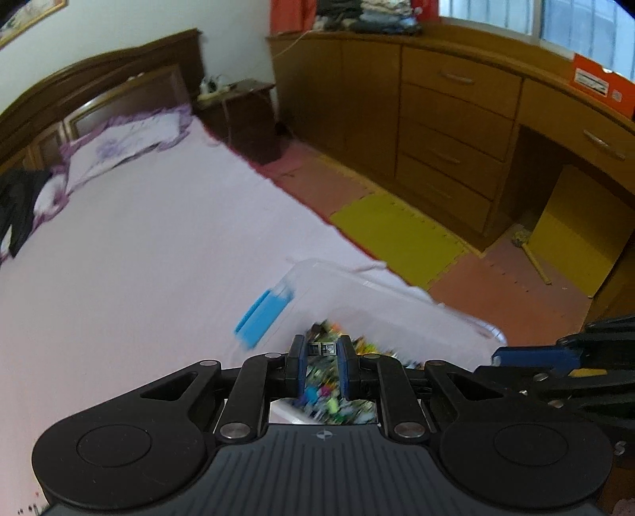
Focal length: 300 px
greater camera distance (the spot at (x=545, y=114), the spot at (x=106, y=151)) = The spot at (x=106, y=151)
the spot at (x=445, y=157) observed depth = 102 cm
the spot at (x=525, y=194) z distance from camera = 106 cm
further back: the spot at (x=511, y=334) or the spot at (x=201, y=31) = The spot at (x=201, y=31)
